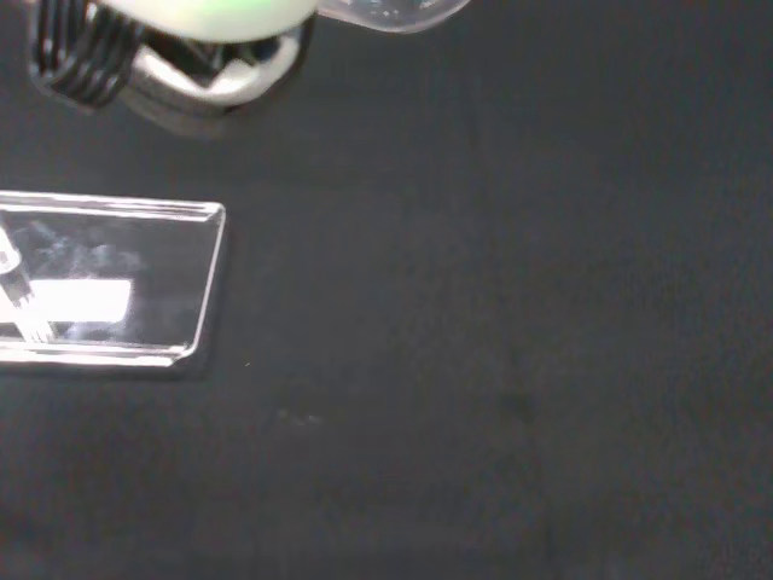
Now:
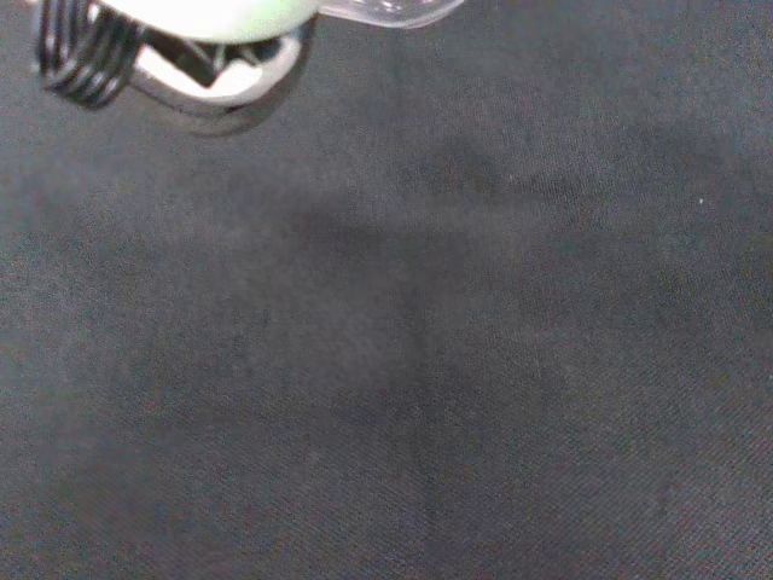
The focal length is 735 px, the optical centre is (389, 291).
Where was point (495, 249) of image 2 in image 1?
[551, 328]
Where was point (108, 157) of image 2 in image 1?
[359, 275]
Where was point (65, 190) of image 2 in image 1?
[343, 291]
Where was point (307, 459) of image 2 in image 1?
[478, 415]
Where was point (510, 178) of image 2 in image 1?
[555, 294]
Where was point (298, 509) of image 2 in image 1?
[478, 434]
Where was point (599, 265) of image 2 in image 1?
[599, 337]
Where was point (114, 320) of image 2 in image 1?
[381, 353]
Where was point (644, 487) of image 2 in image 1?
[621, 430]
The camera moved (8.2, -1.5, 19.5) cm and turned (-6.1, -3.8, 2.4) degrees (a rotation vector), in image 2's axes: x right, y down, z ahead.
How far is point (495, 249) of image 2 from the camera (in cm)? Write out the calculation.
Same point in image 1: (551, 328)
Lens distortion: small
Without the rotation = (551, 328) rotated by (6.1, 3.8, -2.4) degrees = (603, 242)
Parallax in x = 603 − 495 = 108 px
Pixels from centre = 603 − 389 = 214 px
Depth = (focal length × move right − pixels from centre × move ahead) ÷ parallax = (735 × 8.2 − 214 × 19.5) ÷ 108 = (6027 − 4173) ÷ 108 = 1854 ÷ 108 = 17.2 cm
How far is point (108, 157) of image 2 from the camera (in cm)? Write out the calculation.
Same point in image 1: (359, 275)
Lens distortion: small
Without the rotation = (359, 275) rotated by (6.1, 3.8, -2.4) degrees = (405, 197)
Parallax in x = 405 − 108 = 297 px
Pixels from centre = 405 − 389 = 16 px
Depth = (focal length × move right − pixels from centre × move ahead) ÷ parallax = (735 × 8.2 − 16 × 19.5) ÷ 297 = (6027 − 312) ÷ 297 = 5715 ÷ 297 = 19.2 cm
